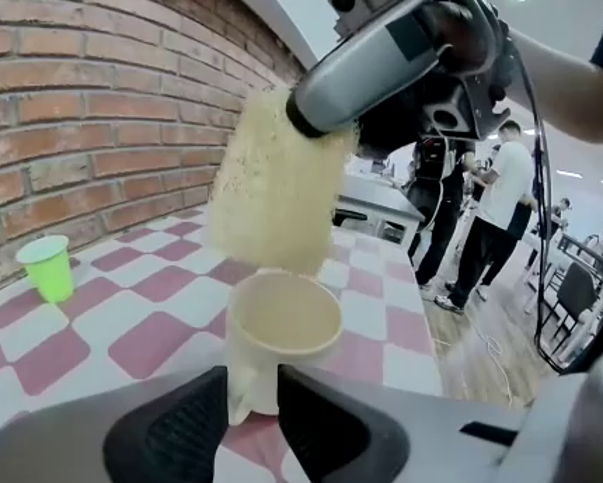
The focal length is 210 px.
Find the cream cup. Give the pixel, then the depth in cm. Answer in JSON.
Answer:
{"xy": [285, 318], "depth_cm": 18.7}

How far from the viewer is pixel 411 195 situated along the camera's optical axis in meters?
1.916

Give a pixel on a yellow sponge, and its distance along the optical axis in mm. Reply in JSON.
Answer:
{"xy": [276, 195], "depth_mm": 114}

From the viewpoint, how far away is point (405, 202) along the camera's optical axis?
4.787 feet

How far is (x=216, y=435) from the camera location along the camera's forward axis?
0.054m

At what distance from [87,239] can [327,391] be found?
1.623 ft

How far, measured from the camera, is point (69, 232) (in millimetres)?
254

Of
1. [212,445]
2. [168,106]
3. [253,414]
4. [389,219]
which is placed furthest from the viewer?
[389,219]

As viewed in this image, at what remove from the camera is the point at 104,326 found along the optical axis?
0.550 feet

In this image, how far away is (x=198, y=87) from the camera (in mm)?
492

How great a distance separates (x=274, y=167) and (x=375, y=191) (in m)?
1.669

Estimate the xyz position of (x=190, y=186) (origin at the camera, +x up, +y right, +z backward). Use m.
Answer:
(0.172, -0.322, -0.567)

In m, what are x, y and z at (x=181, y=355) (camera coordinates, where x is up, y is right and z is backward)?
(-0.116, -0.118, -0.173)

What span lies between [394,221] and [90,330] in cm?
129.7

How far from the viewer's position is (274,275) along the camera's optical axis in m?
0.176

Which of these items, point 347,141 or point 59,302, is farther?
point 59,302

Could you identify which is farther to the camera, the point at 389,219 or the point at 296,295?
the point at 389,219

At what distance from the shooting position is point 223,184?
0.384ft

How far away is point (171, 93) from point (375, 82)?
54.9cm
